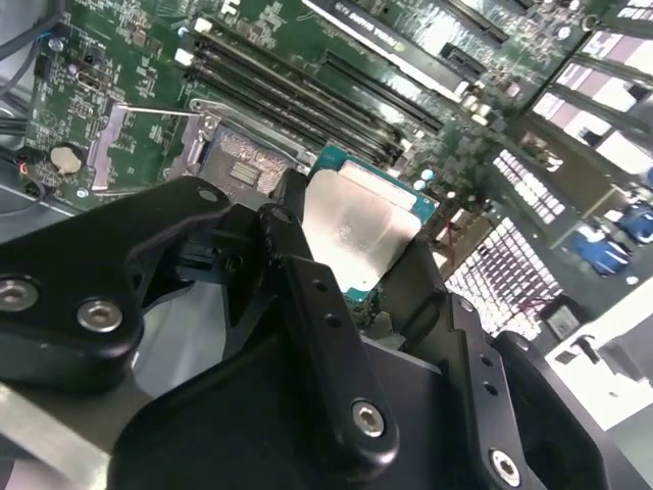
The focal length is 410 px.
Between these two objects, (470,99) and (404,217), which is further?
(470,99)

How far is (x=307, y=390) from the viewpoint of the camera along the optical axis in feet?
0.220

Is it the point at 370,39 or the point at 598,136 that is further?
the point at 598,136

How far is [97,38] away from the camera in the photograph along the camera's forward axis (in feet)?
0.796

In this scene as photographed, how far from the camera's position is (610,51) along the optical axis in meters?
0.252

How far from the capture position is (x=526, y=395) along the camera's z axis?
0.101 meters

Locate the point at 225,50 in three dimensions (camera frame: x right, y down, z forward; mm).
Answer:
(-60, -116, 242)

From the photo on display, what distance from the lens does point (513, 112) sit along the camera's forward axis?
0.883 ft

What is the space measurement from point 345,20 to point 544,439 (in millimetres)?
171

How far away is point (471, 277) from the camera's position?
0.907ft

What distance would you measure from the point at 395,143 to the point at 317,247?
14.6cm

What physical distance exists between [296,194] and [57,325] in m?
0.083

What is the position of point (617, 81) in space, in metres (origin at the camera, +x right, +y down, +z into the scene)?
(0.200, -0.111, 0.273)

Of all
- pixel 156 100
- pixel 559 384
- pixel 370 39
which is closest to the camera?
pixel 559 384

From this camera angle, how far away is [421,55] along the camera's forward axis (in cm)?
18.7

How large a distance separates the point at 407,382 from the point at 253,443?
3.7cm

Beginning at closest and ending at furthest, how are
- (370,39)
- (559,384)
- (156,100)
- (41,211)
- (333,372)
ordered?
(333,372) < (559,384) < (370,39) < (156,100) < (41,211)

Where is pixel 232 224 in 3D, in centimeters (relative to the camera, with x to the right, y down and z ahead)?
(-2.5, -0.5, 10.7)

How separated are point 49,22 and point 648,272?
316mm

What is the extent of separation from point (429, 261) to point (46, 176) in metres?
0.290

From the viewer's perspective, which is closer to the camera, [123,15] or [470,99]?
[470,99]

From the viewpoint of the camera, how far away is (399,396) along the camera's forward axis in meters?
0.079

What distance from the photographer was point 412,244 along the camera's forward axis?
0.472 feet
